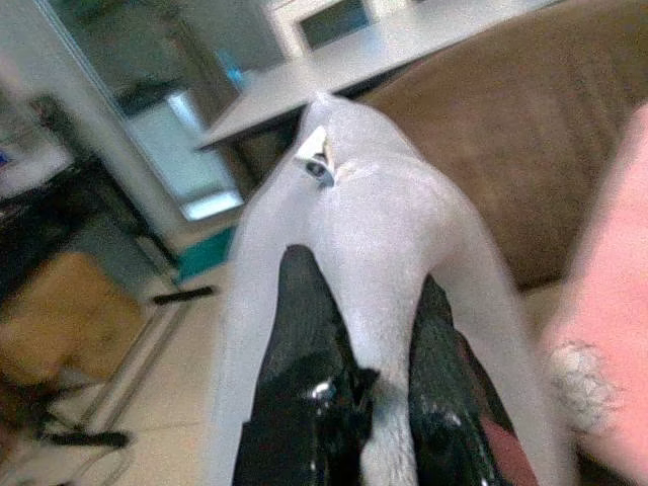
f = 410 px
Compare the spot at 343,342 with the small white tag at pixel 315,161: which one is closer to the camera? spot at 343,342
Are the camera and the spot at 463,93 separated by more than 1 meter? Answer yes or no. no
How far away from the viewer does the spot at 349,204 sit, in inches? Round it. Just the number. 3
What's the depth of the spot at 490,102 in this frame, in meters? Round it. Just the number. 0.53
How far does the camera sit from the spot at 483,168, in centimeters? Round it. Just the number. 53
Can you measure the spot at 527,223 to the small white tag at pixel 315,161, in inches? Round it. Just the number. 20
